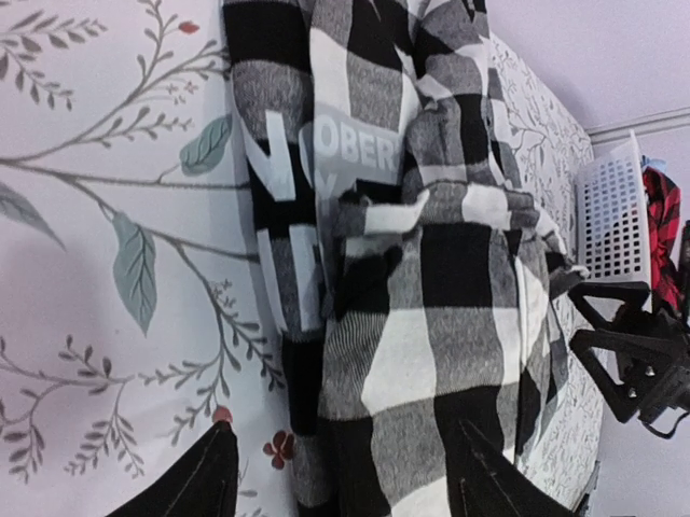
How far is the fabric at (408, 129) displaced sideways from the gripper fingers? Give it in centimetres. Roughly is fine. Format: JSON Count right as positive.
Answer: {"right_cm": 3}
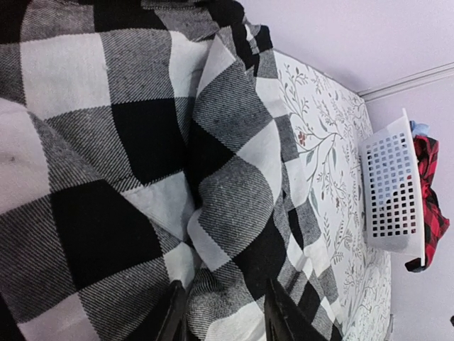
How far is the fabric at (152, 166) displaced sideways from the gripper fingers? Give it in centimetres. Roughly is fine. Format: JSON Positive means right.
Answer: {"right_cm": -3}
